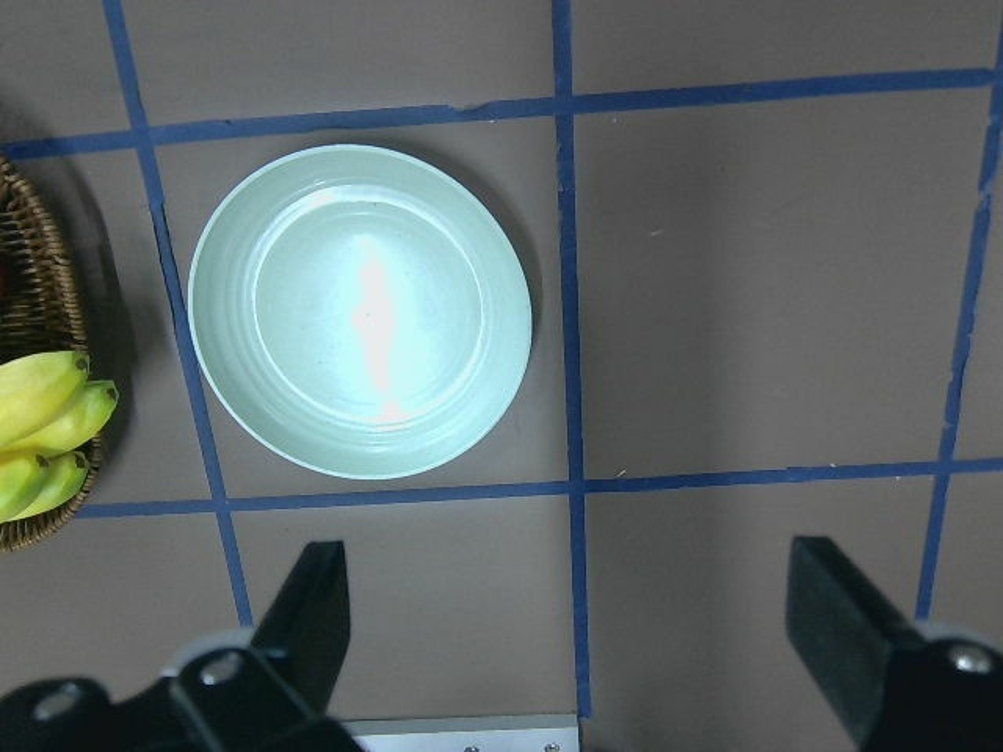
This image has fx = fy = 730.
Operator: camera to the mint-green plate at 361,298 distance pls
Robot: approx. 43.5 centimetres
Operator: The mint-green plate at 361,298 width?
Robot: approx. 19.6 centimetres
